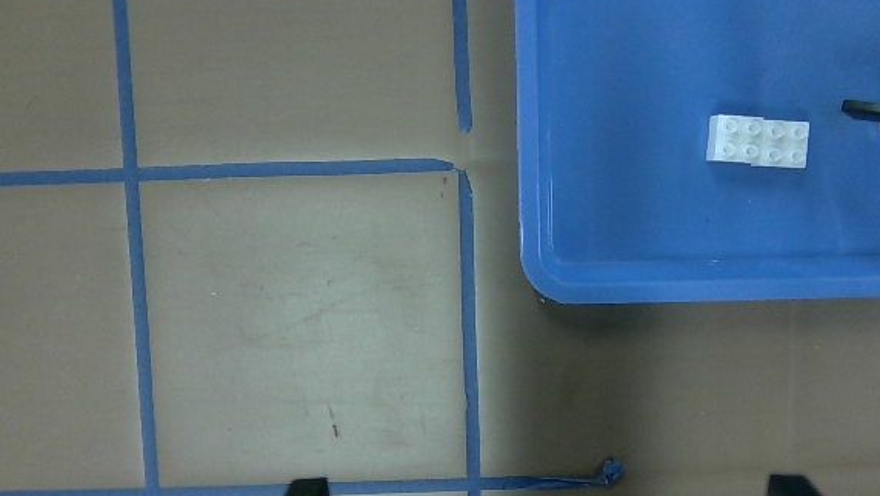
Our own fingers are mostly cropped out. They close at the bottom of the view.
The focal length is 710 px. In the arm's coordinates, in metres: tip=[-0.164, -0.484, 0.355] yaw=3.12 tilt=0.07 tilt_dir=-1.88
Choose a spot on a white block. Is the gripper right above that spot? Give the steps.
White block: at (754, 140)
Going straight down, the gripper lands at: (508, 284)
Error right in the picture ≈ 0.173 m
Error up in the picture ≈ 0.099 m
Picture right, in the arm's axes = (cos(yaw), sin(yaw)) = (cos(3.12), sin(3.12)) = (-1.000, 0.022)
Picture up, in the arm's axes = (-sin(yaw), cos(yaw)) = (-0.022, -1.000)
Move = error right × picture right + error up × picture up = 0.173 × (-1.000, 0.022) + 0.099 × (-0.022, -1.000) = (-0.175, -0.095) m
Target = tip + move = (-0.164, -0.484) + (-0.175, -0.095) = (-0.339, -0.579) m
Distance to move = √((-0.175)² + (-0.095)²) = 0.199 m
Lined up (within 0.02 m)? 0.199 ≥ 0.02, so no
